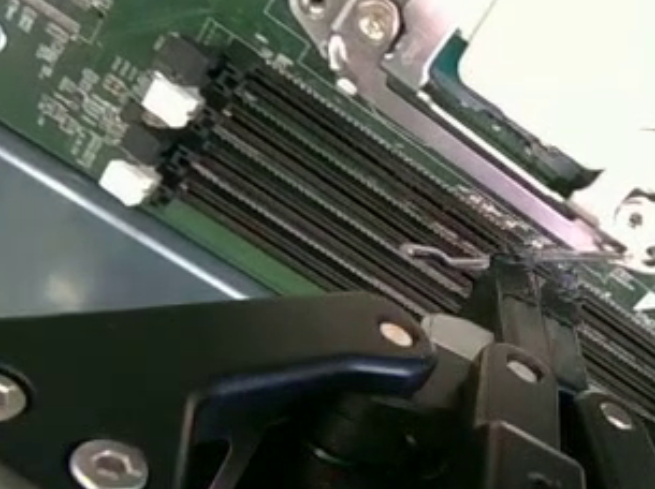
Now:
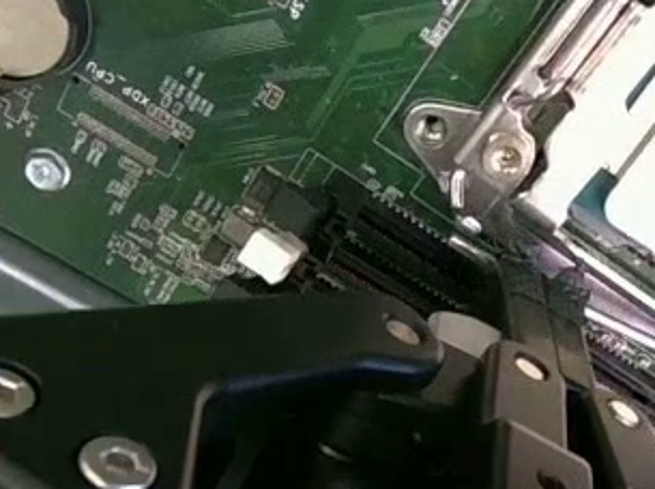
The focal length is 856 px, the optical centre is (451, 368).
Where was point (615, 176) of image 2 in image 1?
[466, 42]
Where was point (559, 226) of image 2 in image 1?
[422, 87]
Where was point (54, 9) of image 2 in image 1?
out of view
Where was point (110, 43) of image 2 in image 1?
out of view
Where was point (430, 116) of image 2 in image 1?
out of view
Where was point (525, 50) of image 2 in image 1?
out of view
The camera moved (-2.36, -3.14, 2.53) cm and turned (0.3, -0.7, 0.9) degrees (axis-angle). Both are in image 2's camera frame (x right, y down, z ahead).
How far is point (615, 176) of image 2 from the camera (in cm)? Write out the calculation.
In image 1: (466, 42)
Lens distortion: small
Corrected for the turn = (466, 42) rotated by (-0.3, 0.7, -0.9) degrees = (471, 47)
Parallax in x = 471 − 615 = -144 px
Pixels from centre = 471 − 451 = 20 px
Depth = (focal length × move right − pixels from centre × move ahead) / parallax = (856 × (-2.36) − 20 × 2.53) / (-144) = (-2020.16 − 50.6) / (-144) = -2070.76 / (-144) = 14.4 cm
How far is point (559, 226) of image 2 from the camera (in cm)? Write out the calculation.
In image 1: (422, 87)
Lens distortion: small
Corrected for the turn = (422, 87) rotated by (-0.3, 0.7, -0.9) degrees = (428, 92)
Parallax in y = 92 − 226 = -134 px
Pixels from centre = 92 − 368 = -276 px
Depth = (focal length × move down − pixels from centre × move ahead) / parallax = (856 × (-3.14) − (-276) × 2.53) / (-134) = (-2687.84 − (-698.28)) / (-134) = -1989.56 / (-134) = 14.8 cm
